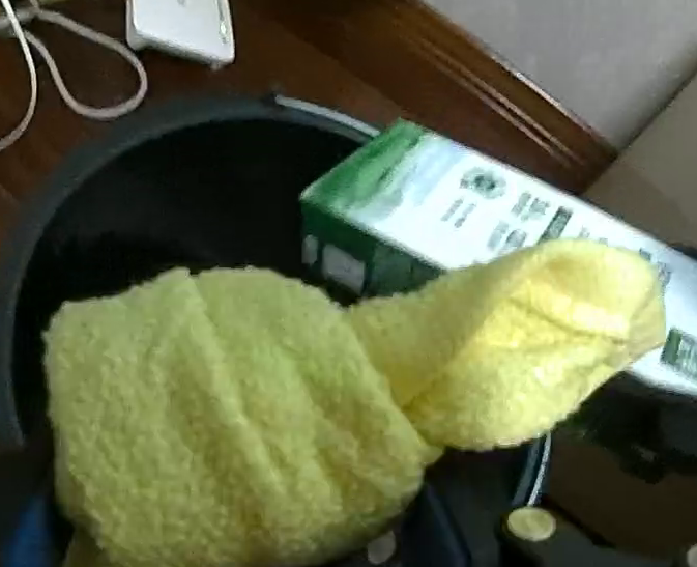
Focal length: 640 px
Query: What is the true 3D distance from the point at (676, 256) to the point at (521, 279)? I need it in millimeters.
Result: 106 mm.
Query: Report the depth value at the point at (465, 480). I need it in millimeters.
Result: 94 mm.
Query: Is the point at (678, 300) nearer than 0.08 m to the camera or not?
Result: No.
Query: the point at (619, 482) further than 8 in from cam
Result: Yes.
